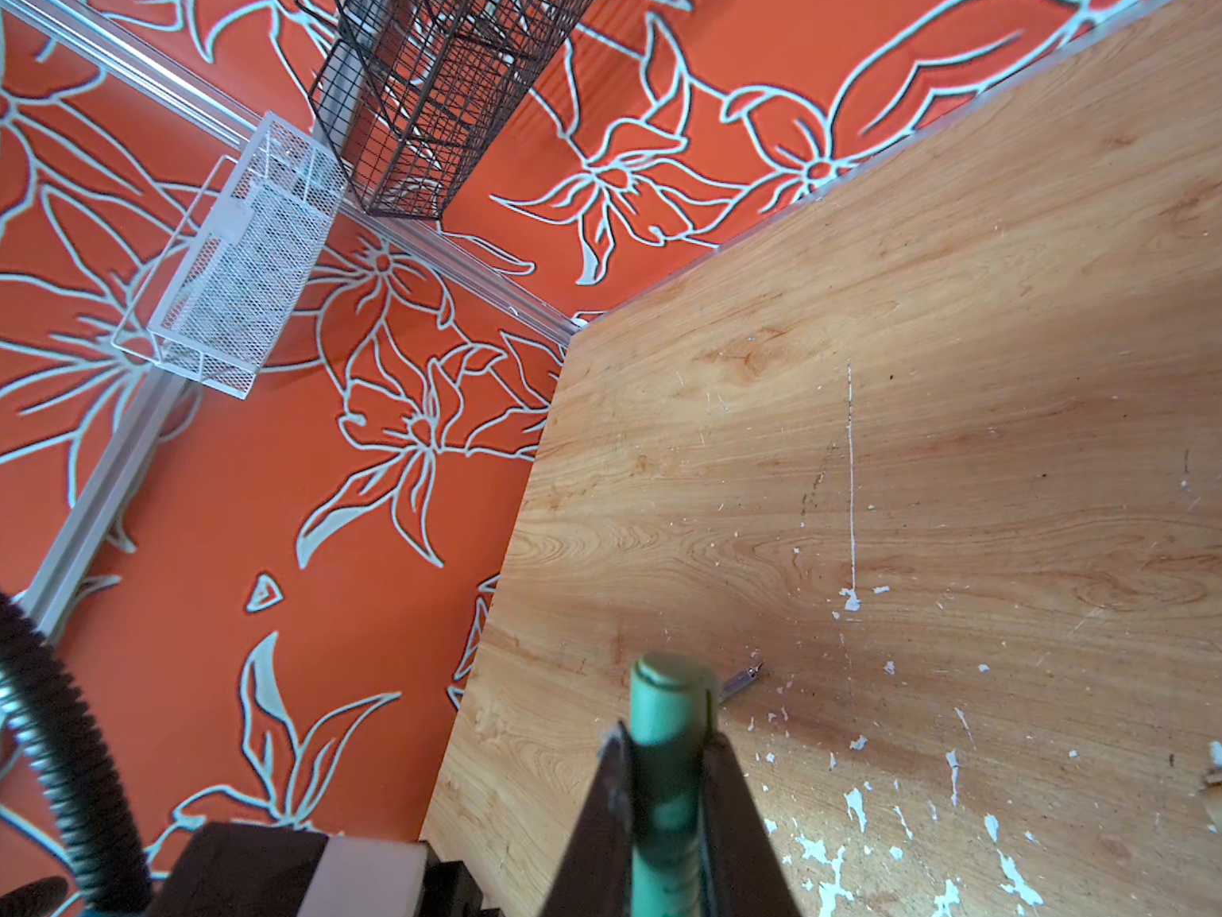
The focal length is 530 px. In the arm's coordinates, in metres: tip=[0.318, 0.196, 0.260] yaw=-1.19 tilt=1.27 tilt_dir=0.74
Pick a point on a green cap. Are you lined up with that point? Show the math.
Green cap: at (667, 787)
Spot straight below the gripper: (1099, 824)
Error right in the image ≈ 0.008 m, ignoring height (the point only appears left of the landing spot because of the viewpoint)
Error up in the image ≈ -0.005 m, ignoring height (the point only appears above the landing spot because of the viewpoint)
Image right, in the arm's axes = (cos(yaw), sin(yaw)) = (cos(-1.19), sin(-1.19)) = (0.372, -0.928)
Image up, in the arm's axes = (-sin(yaw), cos(yaw)) = (0.928, 0.372)
Move = error right × image right + error up × image up = 0.008 × (0.372, -0.928) + (-0.005) × (0.928, 0.372) = (-0.002, -0.009) m
New position = tip + move = (0.318, 0.196) + (-0.002, -0.009) = (0.316, 0.187) m
Distance to move = √((-0.002)² + (-0.009)²) = 0.009 m
Lined up (within 0.02 m)? 0.009 < 0.02, so yes
